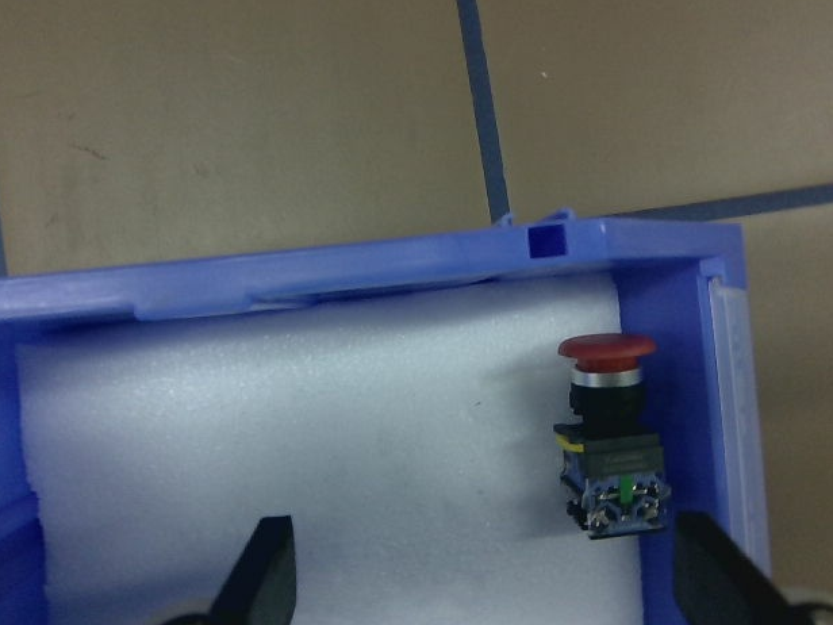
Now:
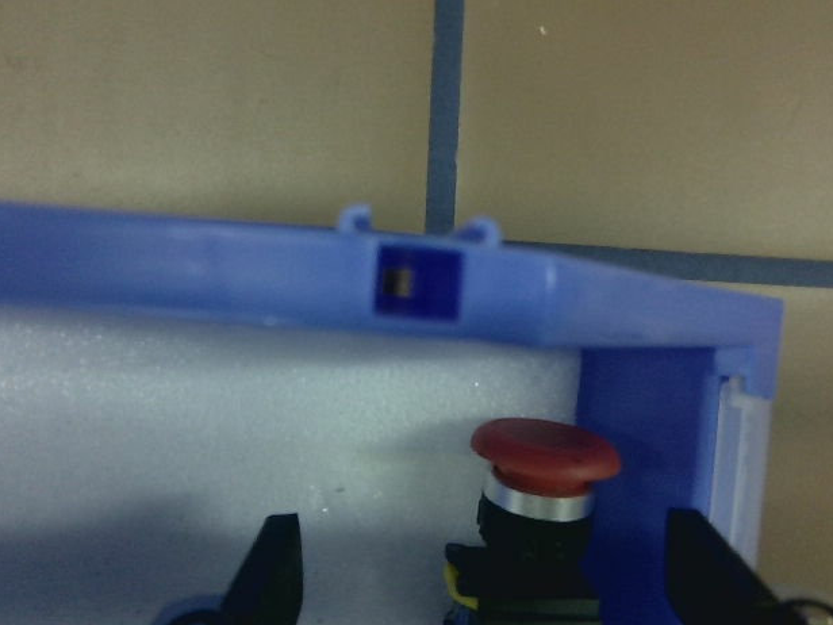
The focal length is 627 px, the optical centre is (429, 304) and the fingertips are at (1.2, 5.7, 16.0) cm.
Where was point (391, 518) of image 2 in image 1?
[513, 417]
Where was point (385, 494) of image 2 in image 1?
[506, 402]
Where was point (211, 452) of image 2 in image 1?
[392, 393]
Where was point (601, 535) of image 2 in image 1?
[650, 396]
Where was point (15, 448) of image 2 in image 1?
[270, 413]
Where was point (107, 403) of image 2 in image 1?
[322, 375]
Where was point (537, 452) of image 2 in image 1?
[603, 345]
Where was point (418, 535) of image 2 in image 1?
[532, 425]
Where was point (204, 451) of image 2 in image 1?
[388, 393]
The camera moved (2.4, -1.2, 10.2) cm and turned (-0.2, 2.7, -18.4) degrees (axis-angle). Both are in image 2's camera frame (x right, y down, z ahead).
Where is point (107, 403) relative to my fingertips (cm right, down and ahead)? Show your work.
Match in image 1: (322, 375)
Lens distortion: small
With the camera's turn undone = (322, 375) rotated by (0.2, -2.7, 18.4) degrees = (275, 331)
Shift in x = 275 − 107 = 168 px
Pixels from centre = 275 − 429 = -154 px
Depth = (focal length × move right − pixels from centre × move ahead) ÷ shift = (627 × 2.4 − (-154) × 10.2) ÷ 168 = (1504.8 − (-1570.8)) ÷ 168 = 3075.6 ÷ 168 = 18.3 cm
Right of the camera = (x − centre x) × depth ÷ focal length = (107 − 429) × 18.3 ÷ 627 = -9.4 cm
Down from the camera = (y − centre y) × depth ÷ focal length = (403 − 304) × 18.3 ÷ 627 = 2.9 cm
Offset = (right, down, depth) − fingertips = (-9.4, 2.9, 18.3) − (1.2, 5.7, 16.0) = (-10.6, -2.8, 2.3) cm
Would closing now pinch that exact spot? no
